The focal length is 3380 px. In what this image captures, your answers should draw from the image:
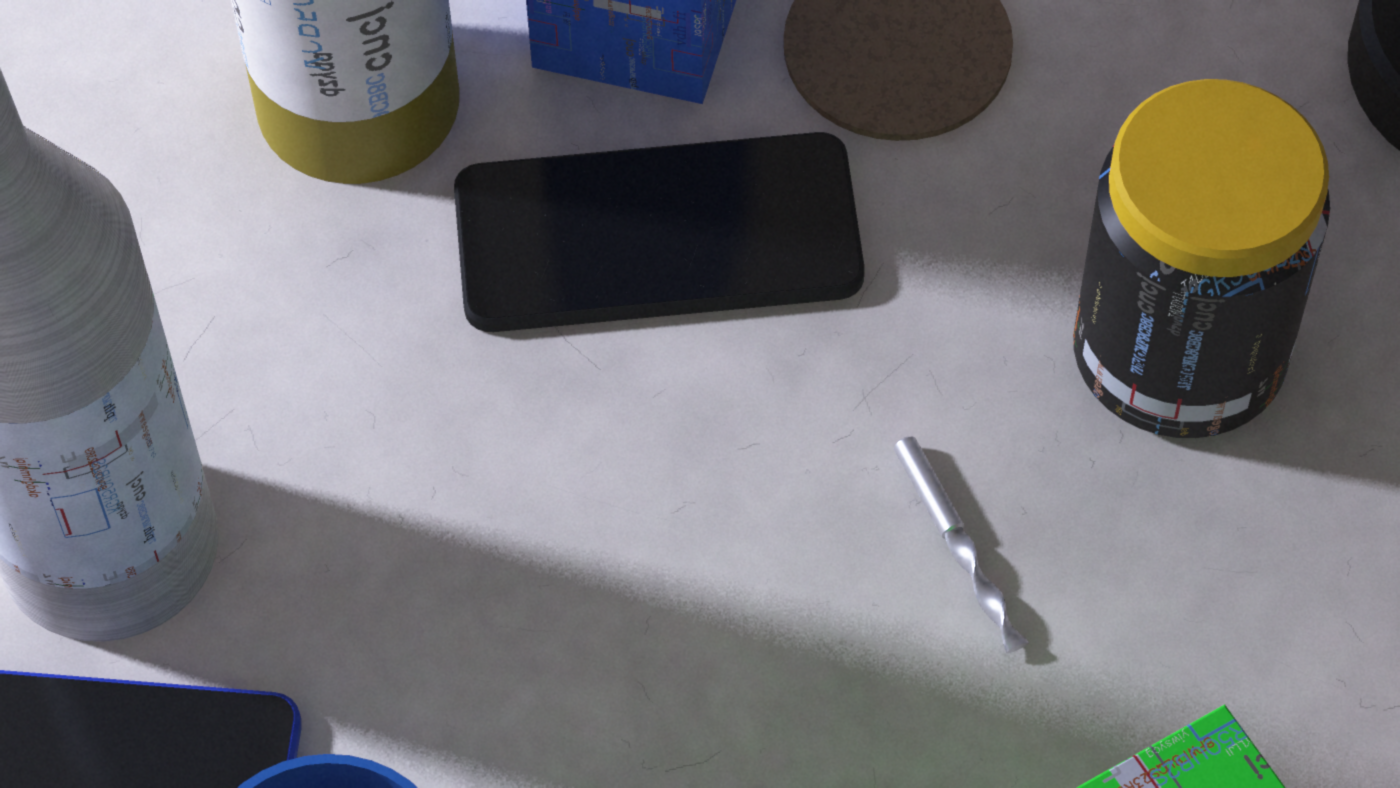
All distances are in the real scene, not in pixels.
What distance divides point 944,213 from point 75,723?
0.361m

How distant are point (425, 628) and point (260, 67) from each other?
0.210m

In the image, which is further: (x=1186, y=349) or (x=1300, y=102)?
(x=1300, y=102)

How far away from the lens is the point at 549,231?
3.998 feet

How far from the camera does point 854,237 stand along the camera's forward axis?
121.6 centimetres

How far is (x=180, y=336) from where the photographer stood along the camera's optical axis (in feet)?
3.962

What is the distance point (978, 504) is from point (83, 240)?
1.129ft

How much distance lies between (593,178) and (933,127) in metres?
0.127

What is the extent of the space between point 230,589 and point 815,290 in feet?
0.762

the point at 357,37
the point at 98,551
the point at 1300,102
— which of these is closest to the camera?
the point at 98,551

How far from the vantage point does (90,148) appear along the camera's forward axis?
1.249 metres

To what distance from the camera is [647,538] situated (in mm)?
1165

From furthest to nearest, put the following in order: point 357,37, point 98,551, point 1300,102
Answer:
point 1300,102 > point 357,37 > point 98,551

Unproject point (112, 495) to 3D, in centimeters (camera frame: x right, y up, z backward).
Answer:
(-18.6, -3.2, -106.8)

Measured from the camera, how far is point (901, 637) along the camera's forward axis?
1145 millimetres

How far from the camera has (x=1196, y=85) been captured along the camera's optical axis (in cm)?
111.2

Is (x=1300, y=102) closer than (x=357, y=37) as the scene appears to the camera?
No

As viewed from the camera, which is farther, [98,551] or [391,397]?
[391,397]

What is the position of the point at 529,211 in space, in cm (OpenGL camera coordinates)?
(-6.2, 6.6, -122.3)

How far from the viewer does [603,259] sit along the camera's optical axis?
121.2 cm

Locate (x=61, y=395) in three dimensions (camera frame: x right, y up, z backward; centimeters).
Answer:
(-19.0, 0.0, -100.9)

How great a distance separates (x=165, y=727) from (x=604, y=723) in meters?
0.146

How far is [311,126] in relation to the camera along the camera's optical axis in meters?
1.211
